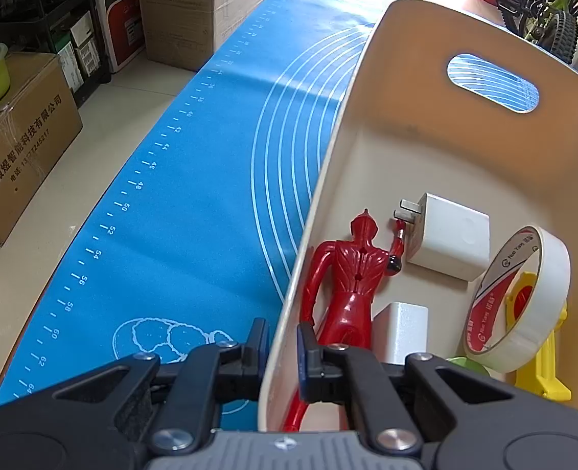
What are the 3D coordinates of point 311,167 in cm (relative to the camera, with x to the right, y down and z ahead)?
(1.7, -5.1, 28.7)

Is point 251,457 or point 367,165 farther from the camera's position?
point 367,165

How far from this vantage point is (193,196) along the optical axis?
264 mm

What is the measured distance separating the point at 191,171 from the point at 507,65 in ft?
0.848

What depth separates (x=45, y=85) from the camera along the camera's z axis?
26.71 inches

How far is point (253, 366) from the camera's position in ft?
0.314

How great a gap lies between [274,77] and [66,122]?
71.9cm

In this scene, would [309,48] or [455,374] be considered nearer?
[455,374]

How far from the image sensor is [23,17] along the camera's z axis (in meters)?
0.644

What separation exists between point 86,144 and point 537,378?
0.996 metres

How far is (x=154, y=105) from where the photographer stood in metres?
0.943

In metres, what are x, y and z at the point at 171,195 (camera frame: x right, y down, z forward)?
(-0.084, -0.029, 0.262)

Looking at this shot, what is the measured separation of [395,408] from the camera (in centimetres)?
6.8

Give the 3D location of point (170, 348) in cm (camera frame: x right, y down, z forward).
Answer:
(-7.0, 6.7, 21.0)

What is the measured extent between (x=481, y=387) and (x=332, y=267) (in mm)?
156

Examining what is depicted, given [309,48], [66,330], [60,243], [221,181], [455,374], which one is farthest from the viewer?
[60,243]

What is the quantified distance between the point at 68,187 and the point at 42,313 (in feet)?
2.286

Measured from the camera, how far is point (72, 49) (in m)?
0.788

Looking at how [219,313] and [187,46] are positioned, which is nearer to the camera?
[219,313]

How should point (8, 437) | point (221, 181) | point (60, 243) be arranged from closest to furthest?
point (8, 437), point (221, 181), point (60, 243)

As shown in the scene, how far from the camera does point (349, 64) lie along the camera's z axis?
363 mm

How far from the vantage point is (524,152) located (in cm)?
28.6

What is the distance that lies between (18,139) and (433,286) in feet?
2.719
